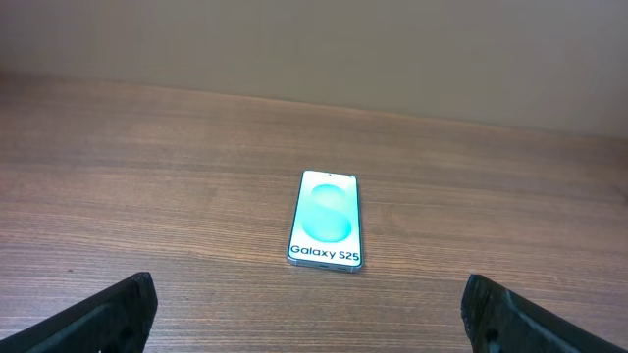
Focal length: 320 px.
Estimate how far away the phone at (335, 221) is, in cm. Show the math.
Actual span ~ 6.9 cm
Endpoints: (294, 216), (360, 224)
Span in pixels = sqrt((360 - 294)**2 + (224 - 216)**2) = 66 px
Distance from the camera = focal length * actual span / span in pixels = 320 * 6.9 / 66 = 33.5 cm
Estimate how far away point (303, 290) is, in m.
0.27
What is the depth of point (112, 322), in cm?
7.5
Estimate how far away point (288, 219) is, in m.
0.34
